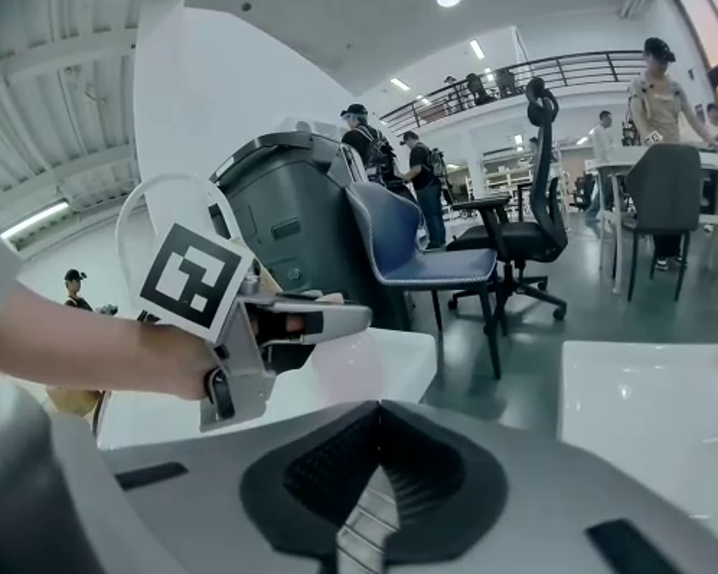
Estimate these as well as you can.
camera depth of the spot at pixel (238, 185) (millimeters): 731
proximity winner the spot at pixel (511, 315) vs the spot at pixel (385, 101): spot at pixel (511, 315)
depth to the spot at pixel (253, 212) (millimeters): 745
